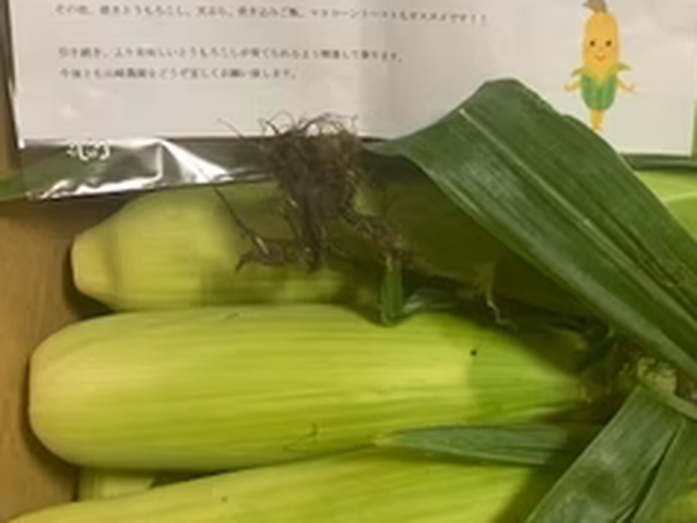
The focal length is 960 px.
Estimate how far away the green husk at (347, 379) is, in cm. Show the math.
Opposite edges: (28, 418), (594, 375)
Physical size ~ 21.8 cm
Size in pixels = sqrt((594 - 28)**2 + (418 - 375)**2) = 568 px
Distance = focal length * physical size / size in pixels = 960 * 21.8 / 568 = 36.8 cm
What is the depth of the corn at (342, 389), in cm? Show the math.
Opposite edges: (28, 403), (575, 364)
Physical size ~ 21.0 cm
Size in pixels = sqrt((575 - 28)**2 + (403 - 364)**2) = 548 px
Distance = focal length * physical size / size in pixels = 960 * 21.0 / 548 = 36.8 cm
